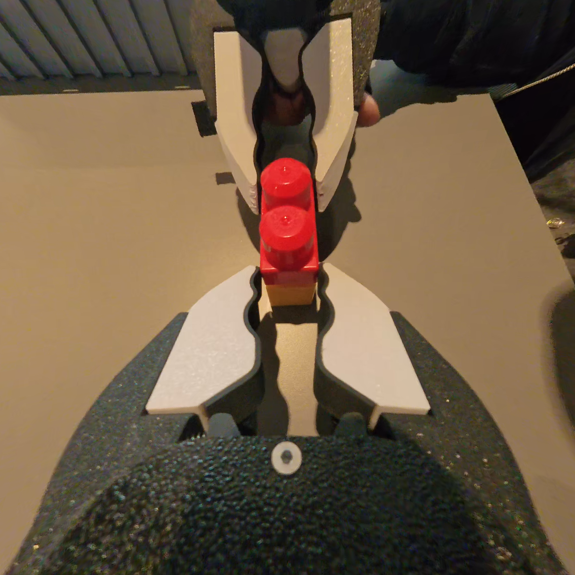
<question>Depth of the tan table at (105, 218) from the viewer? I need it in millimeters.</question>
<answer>219</answer>
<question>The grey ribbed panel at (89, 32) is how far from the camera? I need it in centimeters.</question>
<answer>25.4</answer>
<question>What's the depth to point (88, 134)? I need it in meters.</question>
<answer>0.256</answer>
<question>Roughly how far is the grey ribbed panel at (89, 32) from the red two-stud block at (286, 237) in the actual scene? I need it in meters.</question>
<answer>0.336</answer>
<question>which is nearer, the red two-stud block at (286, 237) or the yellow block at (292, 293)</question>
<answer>red two-stud block</answer>
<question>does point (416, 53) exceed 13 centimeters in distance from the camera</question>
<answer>Yep</answer>
